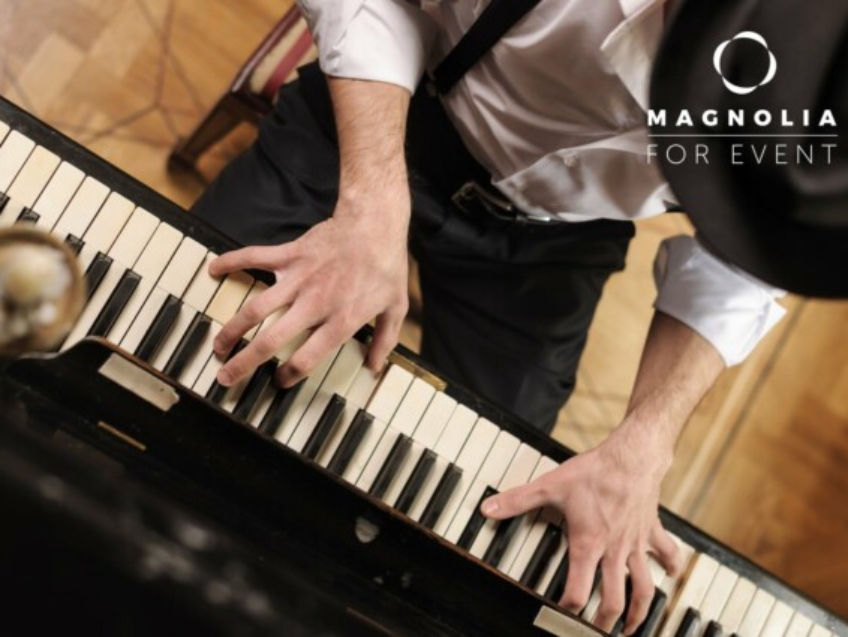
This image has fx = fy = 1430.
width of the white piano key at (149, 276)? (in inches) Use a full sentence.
The real-world width of the white piano key at (149, 276) is close to 0.9 in.
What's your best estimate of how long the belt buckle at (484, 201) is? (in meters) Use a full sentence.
Along its longest axis, the belt buckle at (484, 201) measures 0.069 m.
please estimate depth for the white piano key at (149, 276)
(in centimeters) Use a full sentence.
The distance between the lens and the white piano key at (149, 276) is 125.6 cm.
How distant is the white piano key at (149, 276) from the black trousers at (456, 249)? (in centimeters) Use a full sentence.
Between the black trousers at (456, 249) and the white piano key at (149, 276), the distance is 41.3 cm.
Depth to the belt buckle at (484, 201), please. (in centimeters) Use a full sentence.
In camera coordinates, the belt buckle at (484, 201) has a depth of 150.2 cm.
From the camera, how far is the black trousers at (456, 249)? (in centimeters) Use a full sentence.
Looking through the camera, the black trousers at (456, 249) is about 155.8 cm away.
